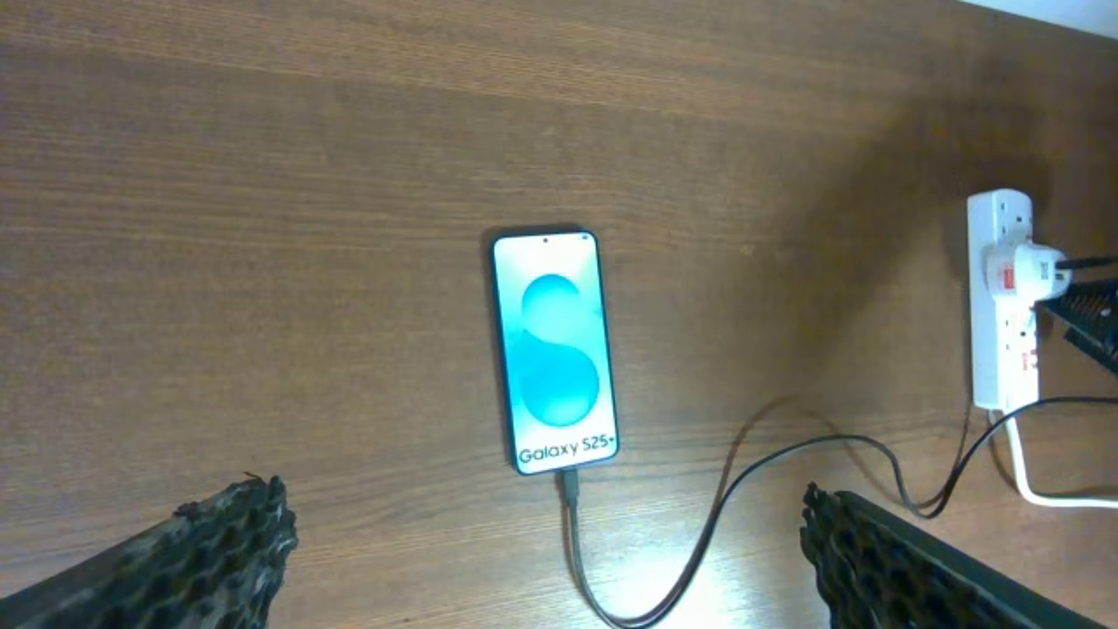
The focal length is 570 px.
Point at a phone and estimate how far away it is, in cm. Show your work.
Pixel: (549, 294)
Edges: (542, 234), (567, 467)
Apparent span = √((567 − 542)² + (467 − 234)²) = 234 px
Actual span ≈ 15.7 cm
Distance = focal length × actual span ÷ apparent span = 570 × 15.7 ÷ 234 = 38.2 cm
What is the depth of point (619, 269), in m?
0.412
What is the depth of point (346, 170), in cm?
34.8
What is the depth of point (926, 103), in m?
0.534
